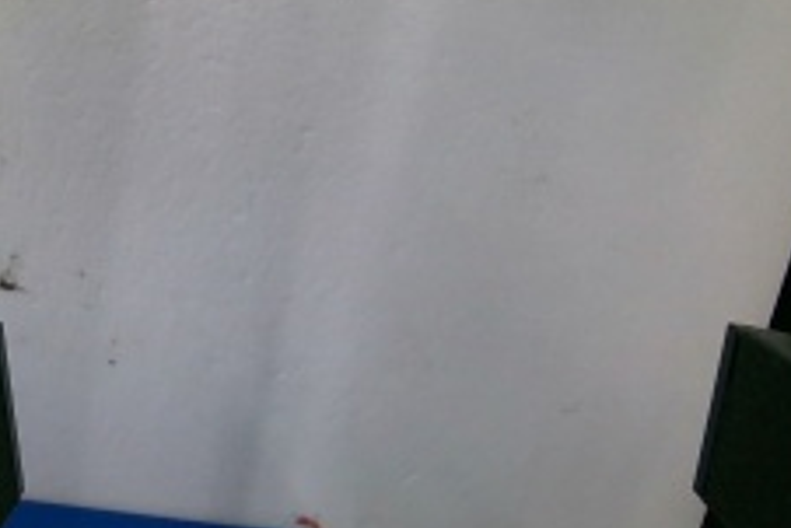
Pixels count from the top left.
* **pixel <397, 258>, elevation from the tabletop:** 0 cm
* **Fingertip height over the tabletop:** 14 cm
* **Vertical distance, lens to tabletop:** 25 cm
